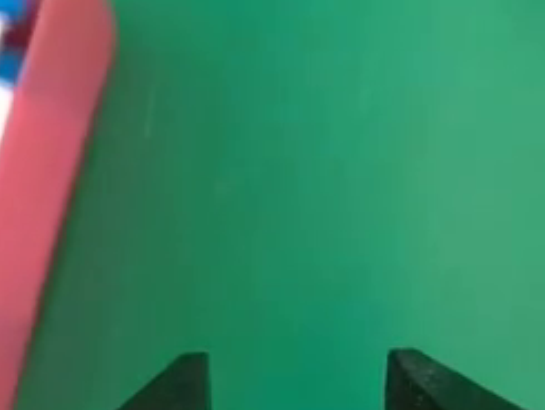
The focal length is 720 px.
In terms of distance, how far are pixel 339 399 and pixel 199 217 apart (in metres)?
0.07

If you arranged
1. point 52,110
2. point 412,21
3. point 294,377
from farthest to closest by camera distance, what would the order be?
1. point 412,21
2. point 294,377
3. point 52,110

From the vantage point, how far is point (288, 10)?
9.99 inches

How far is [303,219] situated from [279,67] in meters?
0.05

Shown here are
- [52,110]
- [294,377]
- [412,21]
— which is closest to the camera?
[52,110]

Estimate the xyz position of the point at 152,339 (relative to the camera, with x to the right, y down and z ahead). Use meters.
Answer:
(-0.040, 0.045, 0.234)

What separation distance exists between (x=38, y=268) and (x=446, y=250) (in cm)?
12.9

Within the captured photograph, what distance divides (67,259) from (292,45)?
0.345 feet

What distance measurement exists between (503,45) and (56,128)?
14.6 centimetres

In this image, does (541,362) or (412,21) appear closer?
(541,362)

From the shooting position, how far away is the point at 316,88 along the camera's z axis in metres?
0.25

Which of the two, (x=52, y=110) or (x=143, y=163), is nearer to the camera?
(x=52, y=110)

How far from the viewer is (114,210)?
24.4 cm

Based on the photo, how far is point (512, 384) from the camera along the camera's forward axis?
0.734 ft

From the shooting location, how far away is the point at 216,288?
236mm

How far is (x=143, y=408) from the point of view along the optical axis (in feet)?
0.27

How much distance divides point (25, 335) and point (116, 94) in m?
0.09

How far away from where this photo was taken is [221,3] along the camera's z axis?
0.841 ft

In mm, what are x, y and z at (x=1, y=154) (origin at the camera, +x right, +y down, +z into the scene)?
(-68, -13, 179)

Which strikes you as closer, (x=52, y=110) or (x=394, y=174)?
(x=52, y=110)

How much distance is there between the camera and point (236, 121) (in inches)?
9.73

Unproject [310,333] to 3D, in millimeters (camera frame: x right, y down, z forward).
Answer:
(12, 41, 231)

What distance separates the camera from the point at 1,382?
0.711ft
